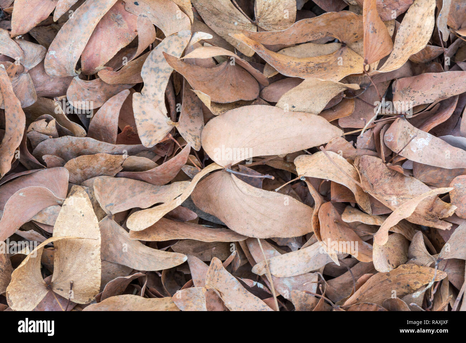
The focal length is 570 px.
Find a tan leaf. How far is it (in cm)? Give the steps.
Position in the image: (262, 133)
Opposite edges: (201, 140), (338, 128)
Apparent span = √((338 - 201)² + (140 - 128)²) = 138 px
Physical span ≈ 6.9 cm
Depth = focal length × physical span / apparent span = 570 × 6.9 / 138 = 28.5 cm
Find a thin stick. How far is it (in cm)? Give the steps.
Position in the image: (269, 275)
Opposite edges: (257, 238), (278, 310)
Apparent span = √((278 - 257)² + (310 - 238)²) = 75 px
Physical span ≈ 3.8 cm
Depth = focal length × physical span / apparent span = 570 × 3.8 / 75 = 28.9 cm
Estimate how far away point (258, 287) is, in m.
0.299
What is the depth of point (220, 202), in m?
0.294
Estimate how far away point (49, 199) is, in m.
0.292
